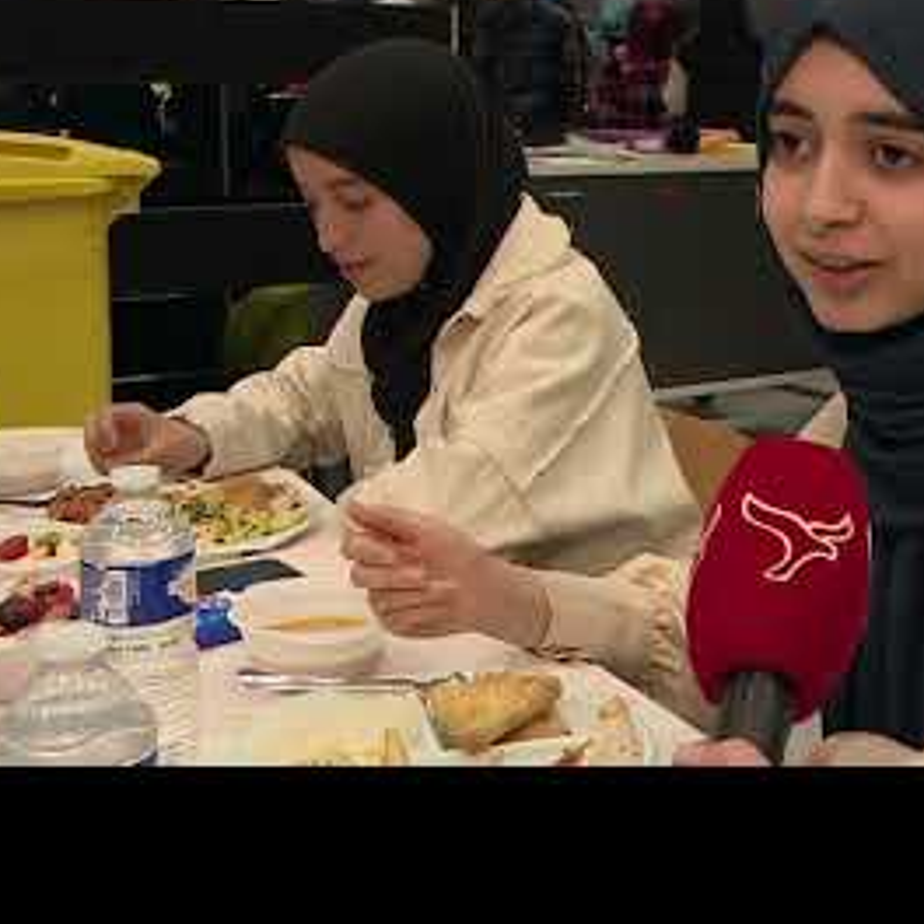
Report the point-to-point distance between the plastic water bottle at pixel (148, 603) and the white plate at pixel (411, 719). Measure in m.
As the crow flies, the plastic water bottle at pixel (148, 603) to the white plate at pixel (411, 719) is 0.17 m.

What is the distance between the camera and the microphone at pixel (778, 589) (m)?
The distance from the camera to the microphone at pixel (778, 589) is 1.23 m.

I'm wondering how far the plate of food at pixel (449, 726) is from the small white bowl at pixel (309, 642). Measure in m.
The distance of the small white bowl at pixel (309, 642) from the plate of food at pixel (449, 726) is about 0.15 m.

How far off is the pastry on plate at pixel (488, 708) from the microphone at pixel (778, 589) (m)?
The microphone at pixel (778, 589) and the pastry on plate at pixel (488, 708) sit about 0.22 m from each other.

How distant is the surface at (547, 264) from the surface at (827, 523) (m)?
The surface at (547, 264) lies at a distance from the surface at (827, 523) of about 0.74 m.

Estimate how far from the lens the pastry on plate at pixel (488, 708) is. Measure in m.
From where the picture was taken, the pastry on plate at pixel (488, 708) is about 1.35 m away.

Depth to the small white bowl at pixel (309, 642), please. Measure in m.
Measured from the camera, the small white bowl at pixel (309, 642) is 1.46 m away.

